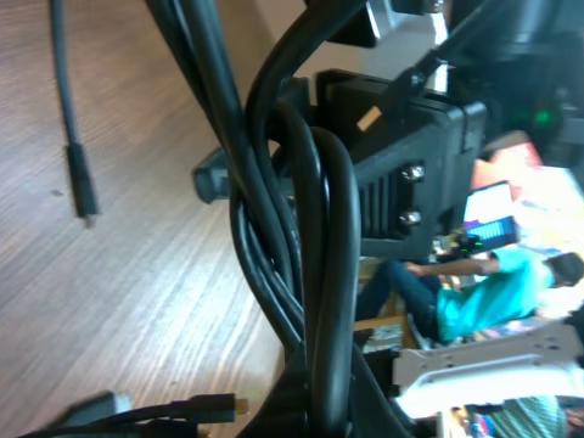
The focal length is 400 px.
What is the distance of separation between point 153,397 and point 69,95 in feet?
0.87

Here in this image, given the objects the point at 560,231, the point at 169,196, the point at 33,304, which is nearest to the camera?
the point at 33,304

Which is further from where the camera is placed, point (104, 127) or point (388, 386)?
point (388, 386)

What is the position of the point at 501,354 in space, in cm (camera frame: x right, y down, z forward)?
(21.8, 14.1, 38.9)

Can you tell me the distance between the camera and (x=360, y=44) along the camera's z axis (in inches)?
7.15

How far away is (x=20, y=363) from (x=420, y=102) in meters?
0.29

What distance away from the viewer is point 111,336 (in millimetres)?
331

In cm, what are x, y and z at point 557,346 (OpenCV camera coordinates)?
(26.4, 12.7, 36.5)

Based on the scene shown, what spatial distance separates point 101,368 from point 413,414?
318 mm

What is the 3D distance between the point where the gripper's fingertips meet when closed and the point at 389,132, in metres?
0.09

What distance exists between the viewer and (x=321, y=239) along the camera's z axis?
71mm

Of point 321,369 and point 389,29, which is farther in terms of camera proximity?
point 389,29

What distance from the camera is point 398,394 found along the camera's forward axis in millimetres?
425

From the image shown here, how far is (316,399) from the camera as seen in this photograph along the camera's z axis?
6.5 cm

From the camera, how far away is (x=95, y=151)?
1.170 ft

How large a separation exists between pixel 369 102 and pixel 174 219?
0.30m

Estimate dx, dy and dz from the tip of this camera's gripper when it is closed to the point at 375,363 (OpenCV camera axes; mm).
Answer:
(93, 141, 374)

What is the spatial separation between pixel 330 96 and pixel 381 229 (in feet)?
0.24

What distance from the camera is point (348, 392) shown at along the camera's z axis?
0.216 ft

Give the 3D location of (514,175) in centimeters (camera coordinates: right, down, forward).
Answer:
(126.8, -24.7, 213.3)

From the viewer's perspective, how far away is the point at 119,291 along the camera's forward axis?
347mm

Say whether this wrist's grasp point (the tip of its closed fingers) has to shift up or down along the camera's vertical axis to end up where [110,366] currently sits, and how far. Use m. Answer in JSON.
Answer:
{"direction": "down", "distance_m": 0.083}

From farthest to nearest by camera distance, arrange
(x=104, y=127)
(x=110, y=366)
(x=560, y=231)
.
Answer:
(x=560, y=231), (x=104, y=127), (x=110, y=366)

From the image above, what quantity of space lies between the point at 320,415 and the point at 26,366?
0.28 meters

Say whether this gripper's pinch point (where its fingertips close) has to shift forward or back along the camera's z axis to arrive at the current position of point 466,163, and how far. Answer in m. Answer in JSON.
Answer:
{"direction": "forward", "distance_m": 0.073}

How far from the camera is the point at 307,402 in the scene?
6.5 cm

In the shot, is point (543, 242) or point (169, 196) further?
point (543, 242)
